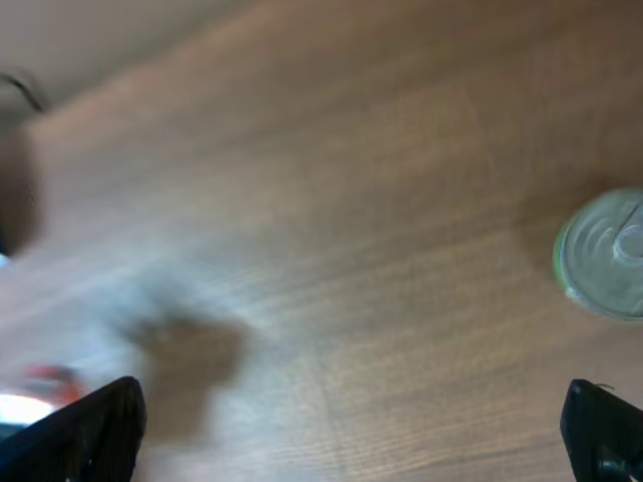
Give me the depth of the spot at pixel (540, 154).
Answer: Maybe 287 mm.
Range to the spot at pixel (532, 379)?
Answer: Its depth is about 279 mm.
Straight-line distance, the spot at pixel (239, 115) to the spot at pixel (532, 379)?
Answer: Looks like 299 mm.
